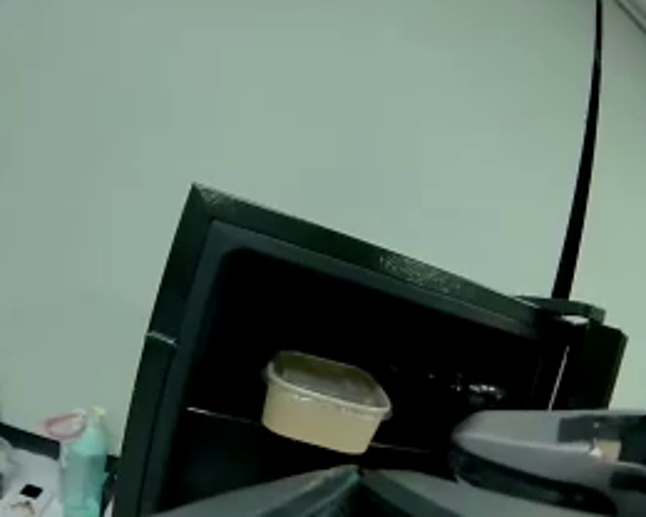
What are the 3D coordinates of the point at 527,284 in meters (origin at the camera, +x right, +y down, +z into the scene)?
(0.612, 0.072, 1.028)

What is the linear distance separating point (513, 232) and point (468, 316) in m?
0.82

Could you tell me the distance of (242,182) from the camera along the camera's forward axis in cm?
78.9

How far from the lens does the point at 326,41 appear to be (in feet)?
2.76

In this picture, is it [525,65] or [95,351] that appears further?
[525,65]

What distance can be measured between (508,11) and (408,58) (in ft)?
1.55

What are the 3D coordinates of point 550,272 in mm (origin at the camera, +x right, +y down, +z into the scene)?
(710, 35, 1056)

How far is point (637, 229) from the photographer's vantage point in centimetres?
118.9

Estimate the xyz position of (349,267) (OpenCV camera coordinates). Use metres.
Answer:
(0.019, 0.006, 0.279)

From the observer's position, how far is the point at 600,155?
1.12 m

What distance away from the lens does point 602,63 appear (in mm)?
1154

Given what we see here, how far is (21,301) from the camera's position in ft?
2.17

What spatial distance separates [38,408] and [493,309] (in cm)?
88.4

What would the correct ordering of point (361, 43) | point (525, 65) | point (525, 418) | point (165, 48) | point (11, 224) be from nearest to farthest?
point (525, 418) → point (11, 224) → point (165, 48) → point (361, 43) → point (525, 65)

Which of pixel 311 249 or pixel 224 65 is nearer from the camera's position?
pixel 311 249

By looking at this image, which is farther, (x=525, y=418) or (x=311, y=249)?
(x=311, y=249)

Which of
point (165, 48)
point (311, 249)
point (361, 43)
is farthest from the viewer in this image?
point (361, 43)

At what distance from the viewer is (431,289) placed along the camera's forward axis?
297mm

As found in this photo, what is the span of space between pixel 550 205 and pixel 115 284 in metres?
1.20

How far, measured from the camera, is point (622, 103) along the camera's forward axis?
46.59 inches

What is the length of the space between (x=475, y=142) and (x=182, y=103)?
74.2 cm

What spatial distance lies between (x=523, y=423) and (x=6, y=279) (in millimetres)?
906

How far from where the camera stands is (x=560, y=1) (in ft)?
3.60
